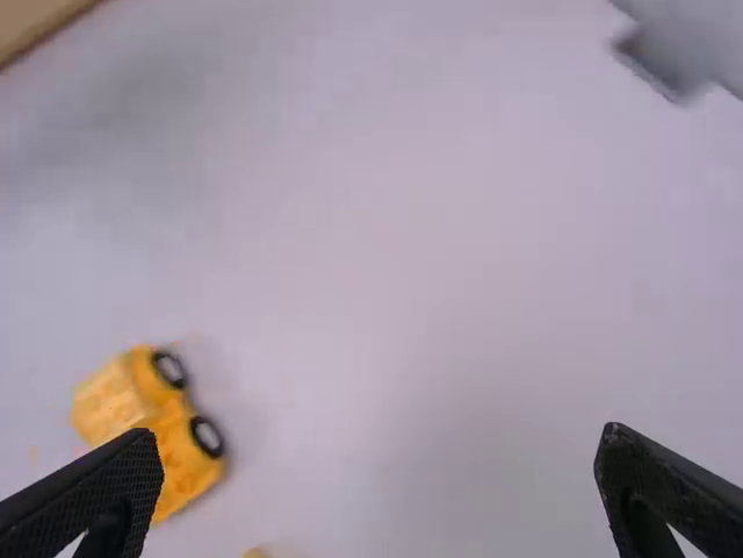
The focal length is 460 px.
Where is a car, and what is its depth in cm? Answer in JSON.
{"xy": [137, 392], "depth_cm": 24.9}
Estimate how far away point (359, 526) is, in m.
0.251
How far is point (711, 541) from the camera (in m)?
0.063
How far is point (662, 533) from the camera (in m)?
0.080
